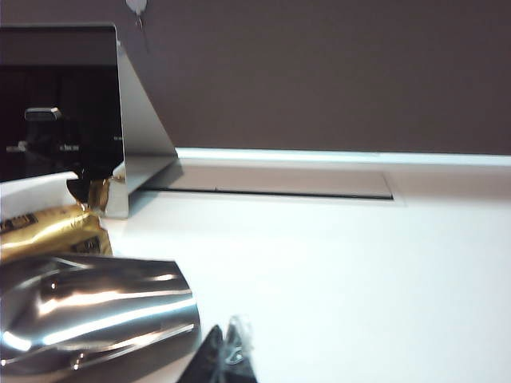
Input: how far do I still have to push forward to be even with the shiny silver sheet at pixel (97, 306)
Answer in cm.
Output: 12.7 cm.
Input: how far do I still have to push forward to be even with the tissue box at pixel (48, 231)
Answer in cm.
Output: 19.5 cm.
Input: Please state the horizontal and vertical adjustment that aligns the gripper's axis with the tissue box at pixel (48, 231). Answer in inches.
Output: 7.3 in left, then 4.8 in down.
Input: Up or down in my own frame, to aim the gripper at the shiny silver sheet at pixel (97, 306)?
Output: Down.
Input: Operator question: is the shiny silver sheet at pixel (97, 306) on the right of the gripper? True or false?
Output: False.
